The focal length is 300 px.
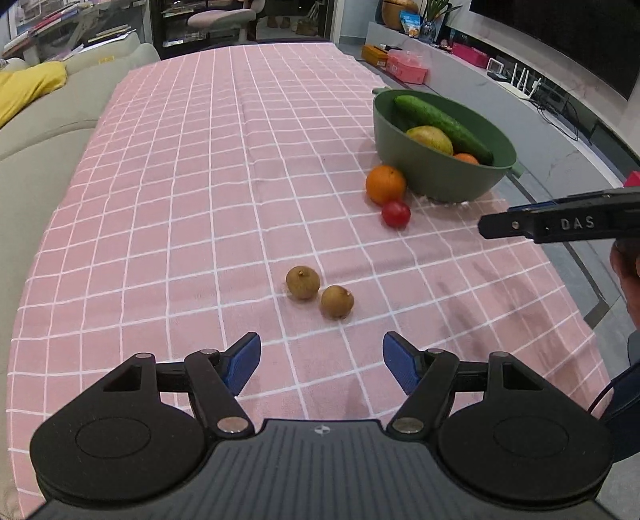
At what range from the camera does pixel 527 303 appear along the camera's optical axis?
0.27 meters

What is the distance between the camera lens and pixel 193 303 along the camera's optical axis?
23.9 cm

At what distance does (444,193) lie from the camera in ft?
1.03

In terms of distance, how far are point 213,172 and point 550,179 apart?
5.159 feet

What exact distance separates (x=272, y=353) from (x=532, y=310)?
0.897ft

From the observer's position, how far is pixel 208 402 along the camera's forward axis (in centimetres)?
6.9

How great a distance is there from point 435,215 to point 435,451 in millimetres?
317

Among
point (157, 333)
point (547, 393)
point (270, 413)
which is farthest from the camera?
point (157, 333)

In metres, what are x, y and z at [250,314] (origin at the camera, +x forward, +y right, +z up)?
(0.239, -0.058, -0.039)

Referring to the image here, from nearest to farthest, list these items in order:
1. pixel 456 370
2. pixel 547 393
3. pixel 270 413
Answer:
pixel 547 393 → pixel 456 370 → pixel 270 413

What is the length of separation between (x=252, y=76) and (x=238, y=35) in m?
1.88

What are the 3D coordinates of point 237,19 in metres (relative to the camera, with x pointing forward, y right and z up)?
(1.447, -0.576, 1.685)

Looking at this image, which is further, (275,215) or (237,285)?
(275,215)

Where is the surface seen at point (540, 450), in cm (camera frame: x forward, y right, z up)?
(4.1, 4.6, -3.9)

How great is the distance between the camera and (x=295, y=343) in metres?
0.23

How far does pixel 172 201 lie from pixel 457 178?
0.32m

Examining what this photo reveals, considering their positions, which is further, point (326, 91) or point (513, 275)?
point (326, 91)

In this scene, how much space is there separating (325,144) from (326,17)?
3.04 metres

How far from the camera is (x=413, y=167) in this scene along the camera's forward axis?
0.30 metres

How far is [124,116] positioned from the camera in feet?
1.45

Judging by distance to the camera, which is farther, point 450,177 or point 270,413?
point 450,177

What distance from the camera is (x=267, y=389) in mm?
206

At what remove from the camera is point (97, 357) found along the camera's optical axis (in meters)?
0.20
